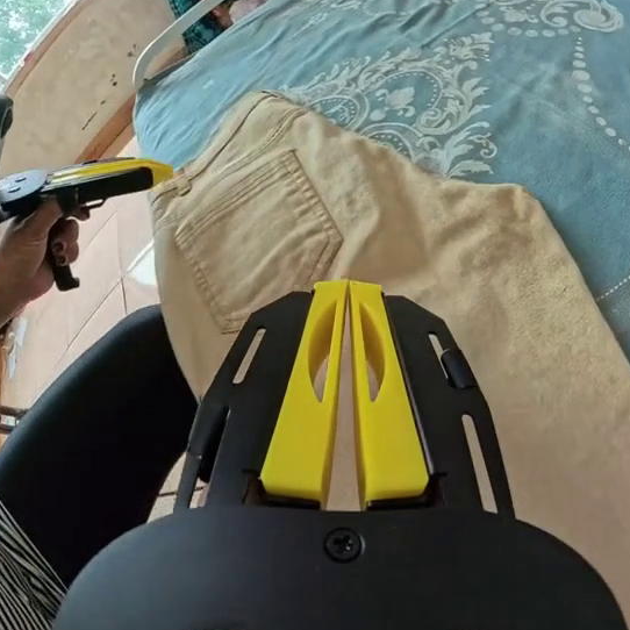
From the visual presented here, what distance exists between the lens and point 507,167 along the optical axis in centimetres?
26.7

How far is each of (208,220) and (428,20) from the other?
475 mm

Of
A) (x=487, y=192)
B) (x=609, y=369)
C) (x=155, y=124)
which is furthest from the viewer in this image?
(x=155, y=124)

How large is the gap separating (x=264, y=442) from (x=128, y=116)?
12.212 ft

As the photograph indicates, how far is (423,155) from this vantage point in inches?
12.38

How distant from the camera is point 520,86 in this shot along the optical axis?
278 millimetres

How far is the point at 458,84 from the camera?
1.044 ft

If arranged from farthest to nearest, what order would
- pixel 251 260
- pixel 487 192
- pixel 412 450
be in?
pixel 251 260
pixel 487 192
pixel 412 450

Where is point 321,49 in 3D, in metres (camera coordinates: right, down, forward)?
(0.001, -0.468, 0.462)

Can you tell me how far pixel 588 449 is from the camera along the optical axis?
0.17 m

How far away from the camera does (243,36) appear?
623mm

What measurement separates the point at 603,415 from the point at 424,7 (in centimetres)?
64.3

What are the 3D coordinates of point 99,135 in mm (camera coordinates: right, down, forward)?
(-2222, -1746, 2598)

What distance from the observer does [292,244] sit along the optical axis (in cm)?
32.6

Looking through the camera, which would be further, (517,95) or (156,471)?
(156,471)

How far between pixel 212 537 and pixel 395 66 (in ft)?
1.72

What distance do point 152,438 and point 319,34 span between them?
740 mm

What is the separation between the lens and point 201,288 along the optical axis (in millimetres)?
353

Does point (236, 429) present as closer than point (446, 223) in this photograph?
Yes

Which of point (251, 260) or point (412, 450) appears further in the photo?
point (251, 260)

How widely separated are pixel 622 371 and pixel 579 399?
3.9cm

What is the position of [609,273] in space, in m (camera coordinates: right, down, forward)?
(0.245, -0.031, 0.201)

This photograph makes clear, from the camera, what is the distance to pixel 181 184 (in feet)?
1.46
